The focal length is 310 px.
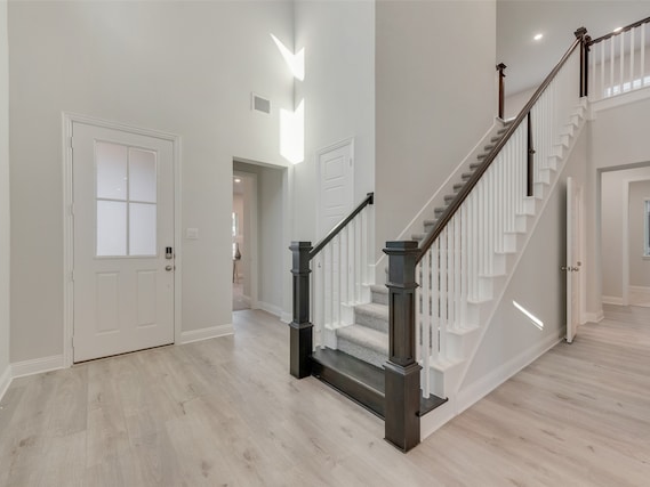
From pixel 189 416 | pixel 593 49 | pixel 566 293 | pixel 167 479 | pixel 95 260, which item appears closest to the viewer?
pixel 167 479

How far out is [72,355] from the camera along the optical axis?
2.81m

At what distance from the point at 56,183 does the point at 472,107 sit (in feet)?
15.3

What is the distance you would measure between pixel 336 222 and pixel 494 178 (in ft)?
5.61

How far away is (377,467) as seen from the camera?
1.59 m

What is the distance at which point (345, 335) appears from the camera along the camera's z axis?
2.65 m

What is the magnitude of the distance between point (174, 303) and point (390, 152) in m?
2.82

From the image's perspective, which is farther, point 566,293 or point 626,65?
point 626,65

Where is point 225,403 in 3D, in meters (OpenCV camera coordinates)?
(-0.70, 1.13, 2.20)

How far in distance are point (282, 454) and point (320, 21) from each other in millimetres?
4495

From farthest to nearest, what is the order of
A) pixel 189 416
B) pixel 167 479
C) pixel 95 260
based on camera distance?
pixel 95 260 > pixel 189 416 > pixel 167 479

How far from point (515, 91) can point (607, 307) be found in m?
5.09

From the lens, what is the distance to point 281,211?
15.1 feet

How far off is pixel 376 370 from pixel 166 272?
7.87ft

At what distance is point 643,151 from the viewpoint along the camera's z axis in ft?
13.0

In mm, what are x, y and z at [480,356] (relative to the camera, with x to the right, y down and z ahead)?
(1134, 825, 2303)

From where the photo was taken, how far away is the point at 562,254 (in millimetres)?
3530

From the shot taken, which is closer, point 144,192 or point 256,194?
point 144,192

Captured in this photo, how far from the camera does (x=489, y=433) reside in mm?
1855

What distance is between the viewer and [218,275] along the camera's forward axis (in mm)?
3708

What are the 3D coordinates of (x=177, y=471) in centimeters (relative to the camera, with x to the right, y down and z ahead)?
(-73, 114, 155)

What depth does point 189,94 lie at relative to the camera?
11.4 ft

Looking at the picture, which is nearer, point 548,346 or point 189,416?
point 189,416
